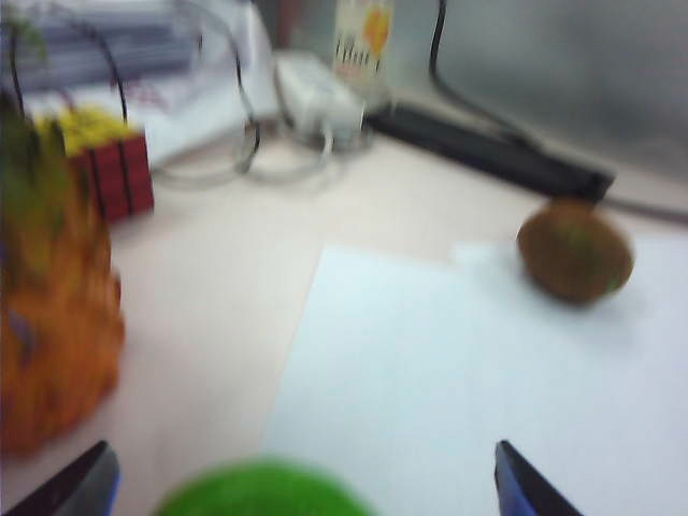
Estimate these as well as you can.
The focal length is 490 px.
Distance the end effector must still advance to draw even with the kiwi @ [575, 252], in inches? Approx. 7.5 inches.
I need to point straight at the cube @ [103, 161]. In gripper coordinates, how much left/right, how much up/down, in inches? In the gripper's frame, pointing the fingers straight at the cube @ [103, 161] calls for a shift of 5.9 inches to the left and 1.1 inches down.
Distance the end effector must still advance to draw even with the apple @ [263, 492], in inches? Approx. 0.6 inches.
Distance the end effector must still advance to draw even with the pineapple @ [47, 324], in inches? Approx. 2.3 inches.
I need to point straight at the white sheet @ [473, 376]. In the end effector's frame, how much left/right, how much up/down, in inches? Go 2.8 inches to the right and 4.1 inches down.
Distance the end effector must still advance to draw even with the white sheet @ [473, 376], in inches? Approx. 4.9 inches.
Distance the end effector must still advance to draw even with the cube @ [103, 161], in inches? Approx. 8.9 inches.
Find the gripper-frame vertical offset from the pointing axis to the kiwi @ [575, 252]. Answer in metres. In the tool frame, the vertical correction needed to align with the kiwi @ [575, 252] is 0.068 metres down.
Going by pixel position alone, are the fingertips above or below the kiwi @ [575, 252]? In the photo, the fingertips are below the kiwi @ [575, 252].
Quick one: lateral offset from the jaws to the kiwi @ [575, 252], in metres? I'd say 0.139 metres to the right.
